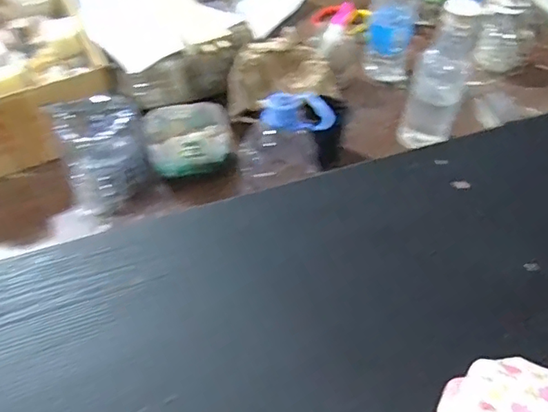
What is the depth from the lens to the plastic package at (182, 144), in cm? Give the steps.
Edges: (144, 139), (234, 139)
Real size parallel to the image plane ~ 11.7 cm
Size in pixels = 234 - 144 = 90 px
Focal length ~ 510 px
Distance from the camera = focal length * real size / size in pixels = 510 * 11.7 / 90 = 66.3 cm
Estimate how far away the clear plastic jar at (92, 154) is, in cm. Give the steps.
Edges: (77, 99), (115, 212)
Real size parallel to the image plane ~ 14.6 cm
Size in pixels = sqrt((115 - 77)**2 + (212 - 99)**2) = 119 px
Distance from the camera = focal length * real size / size in pixels = 510 * 14.6 / 119 = 62.6 cm
